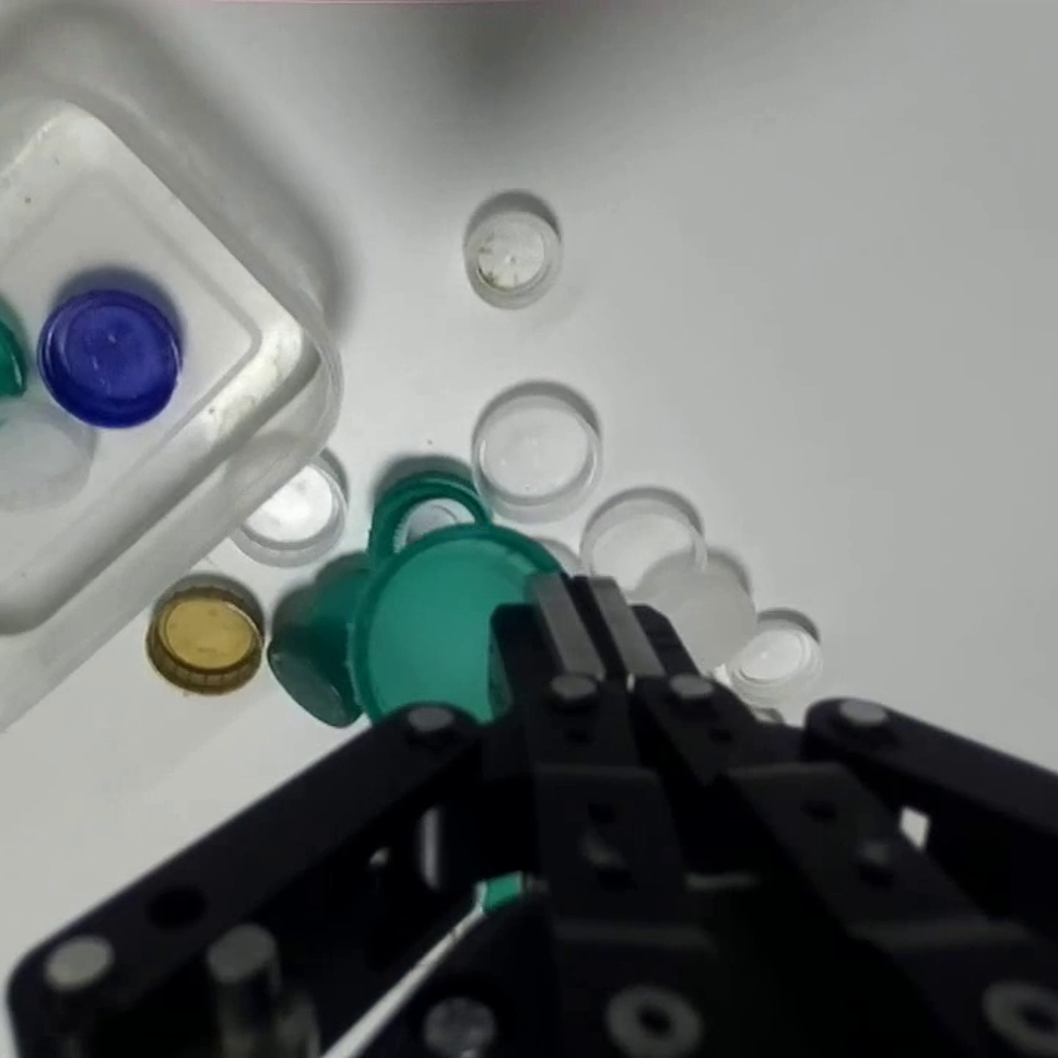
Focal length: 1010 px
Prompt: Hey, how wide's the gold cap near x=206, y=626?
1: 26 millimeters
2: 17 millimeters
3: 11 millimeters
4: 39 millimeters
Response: 4: 39 millimeters

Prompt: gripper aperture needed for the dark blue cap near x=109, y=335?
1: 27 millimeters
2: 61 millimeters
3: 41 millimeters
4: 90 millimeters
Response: 3: 41 millimeters

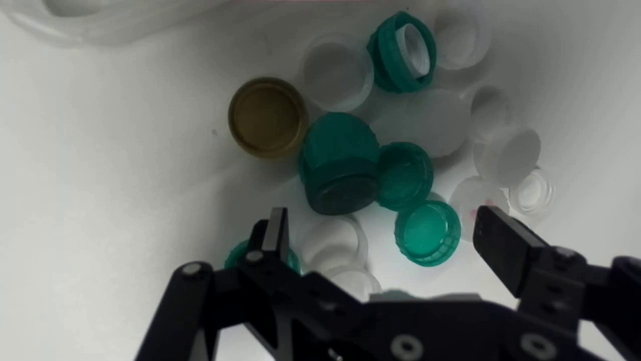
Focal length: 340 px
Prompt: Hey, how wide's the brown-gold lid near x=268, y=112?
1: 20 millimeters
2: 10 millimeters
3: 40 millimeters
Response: 3: 40 millimeters

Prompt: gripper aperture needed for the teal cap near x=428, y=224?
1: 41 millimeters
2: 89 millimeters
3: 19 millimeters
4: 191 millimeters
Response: 1: 41 millimeters

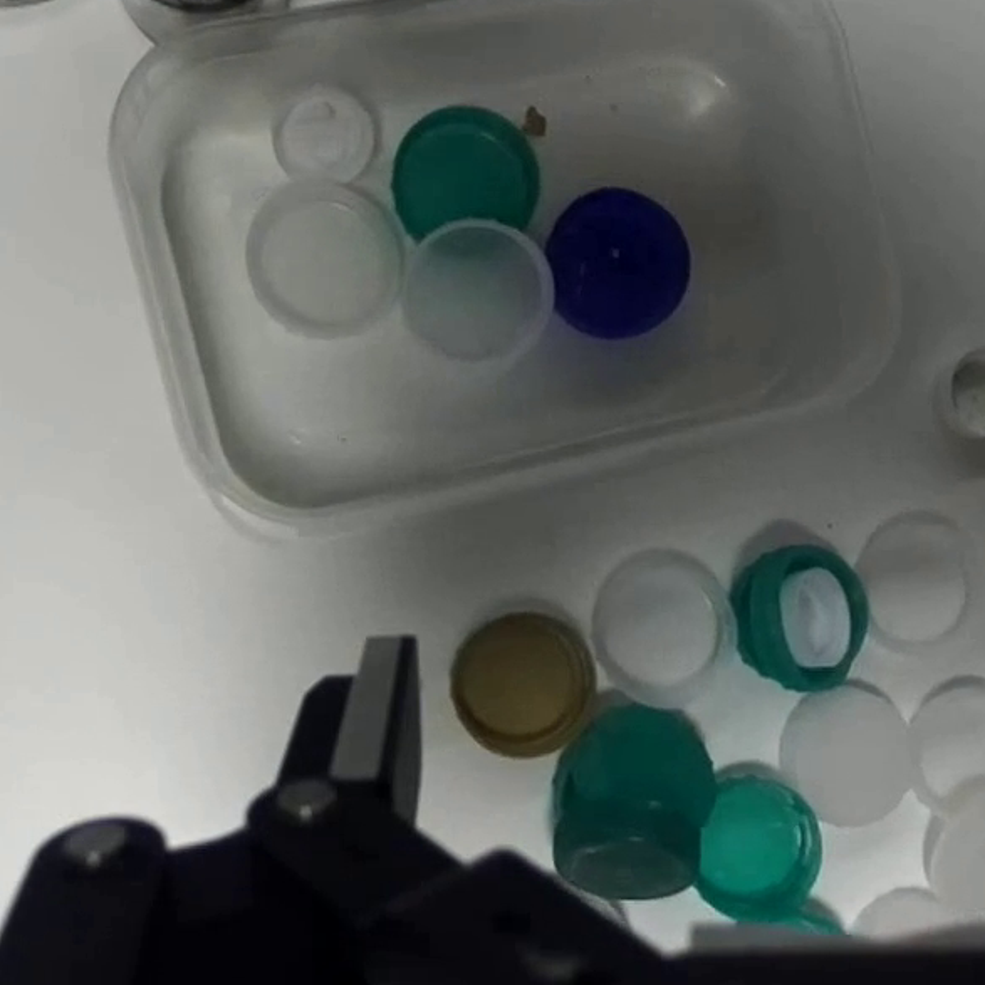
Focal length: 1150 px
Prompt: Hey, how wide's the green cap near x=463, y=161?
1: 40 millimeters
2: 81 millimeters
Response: 1: 40 millimeters

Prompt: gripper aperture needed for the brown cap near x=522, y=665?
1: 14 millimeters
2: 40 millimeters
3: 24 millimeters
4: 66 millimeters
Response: 2: 40 millimeters

